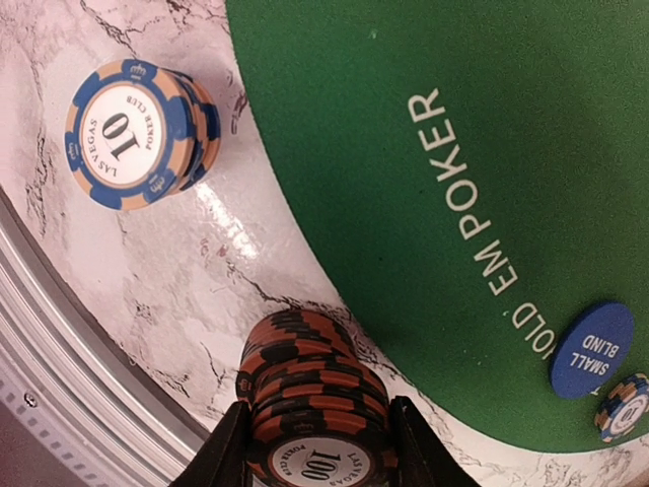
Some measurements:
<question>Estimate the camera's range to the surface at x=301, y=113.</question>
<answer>9.4 cm.</answer>
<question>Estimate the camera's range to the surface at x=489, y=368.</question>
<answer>11.7 cm.</answer>
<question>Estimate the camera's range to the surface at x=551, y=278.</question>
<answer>10.6 cm.</answer>
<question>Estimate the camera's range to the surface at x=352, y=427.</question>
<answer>7.1 cm.</answer>
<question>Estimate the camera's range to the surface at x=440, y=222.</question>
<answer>10.2 cm.</answer>
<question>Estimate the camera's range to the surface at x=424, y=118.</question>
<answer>9.3 cm.</answer>
